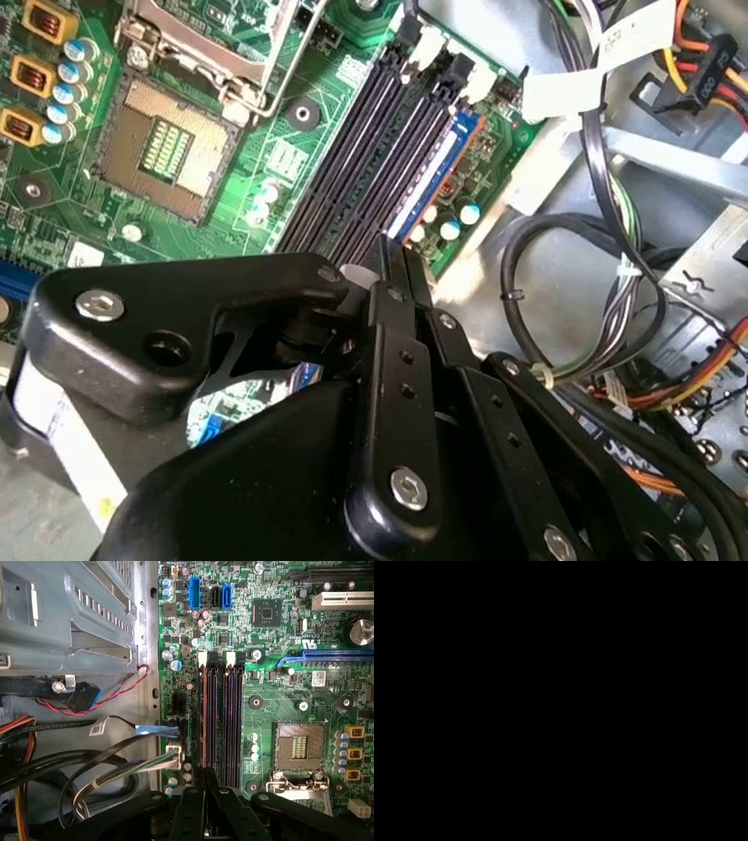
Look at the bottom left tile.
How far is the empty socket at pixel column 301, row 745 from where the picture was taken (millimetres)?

196 millimetres

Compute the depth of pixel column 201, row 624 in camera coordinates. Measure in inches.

7.1 inches

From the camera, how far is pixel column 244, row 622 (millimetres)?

184 millimetres

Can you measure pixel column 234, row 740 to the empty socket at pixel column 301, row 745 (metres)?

0.059 metres

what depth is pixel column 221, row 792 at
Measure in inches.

4.6 inches

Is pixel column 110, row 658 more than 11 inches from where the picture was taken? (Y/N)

N

